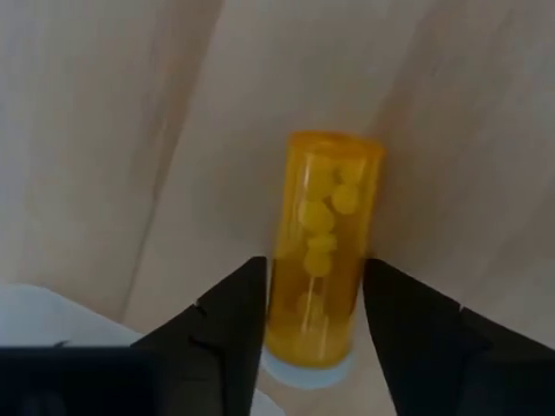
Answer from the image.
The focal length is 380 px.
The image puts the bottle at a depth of 0.090 meters.
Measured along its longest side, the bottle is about 0.067 meters.
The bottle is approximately 0.023 meters in width.
